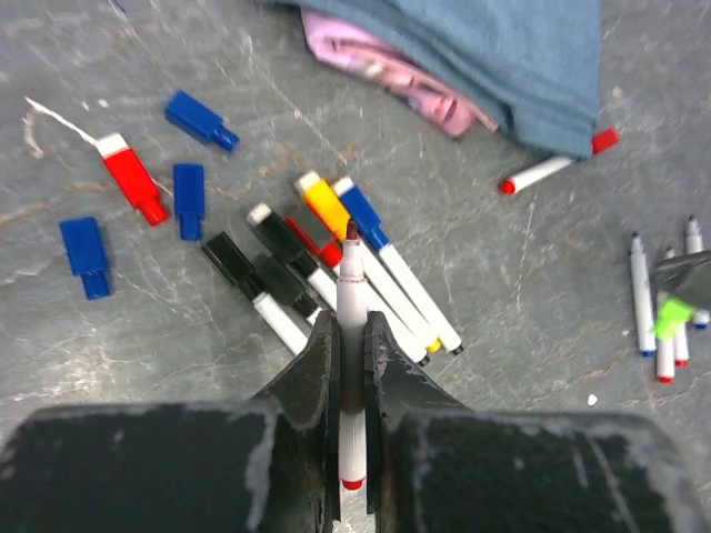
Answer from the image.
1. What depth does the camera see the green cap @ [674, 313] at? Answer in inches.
It's roughly 8.0 in from the lens.
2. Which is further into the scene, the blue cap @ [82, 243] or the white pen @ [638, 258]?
Probably the white pen.
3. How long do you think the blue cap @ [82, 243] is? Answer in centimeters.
It's 3.3 cm long.
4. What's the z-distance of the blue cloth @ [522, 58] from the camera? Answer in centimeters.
Its depth is about 23.7 cm.
